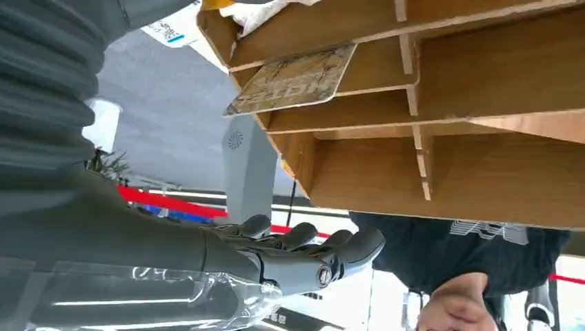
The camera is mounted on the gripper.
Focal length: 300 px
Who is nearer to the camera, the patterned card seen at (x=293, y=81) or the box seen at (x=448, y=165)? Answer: That's the patterned card.
